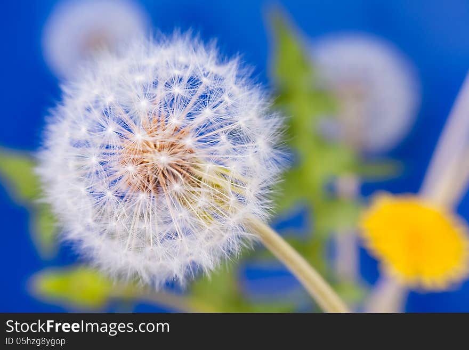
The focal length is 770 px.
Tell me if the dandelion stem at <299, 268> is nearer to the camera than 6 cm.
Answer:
nope
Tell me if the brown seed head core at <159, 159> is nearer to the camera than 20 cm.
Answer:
yep
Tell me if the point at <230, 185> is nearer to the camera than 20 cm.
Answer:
yep
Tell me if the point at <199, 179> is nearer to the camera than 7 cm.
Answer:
nope
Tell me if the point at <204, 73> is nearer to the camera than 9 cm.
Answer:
nope
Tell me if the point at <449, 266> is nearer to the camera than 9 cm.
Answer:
nope
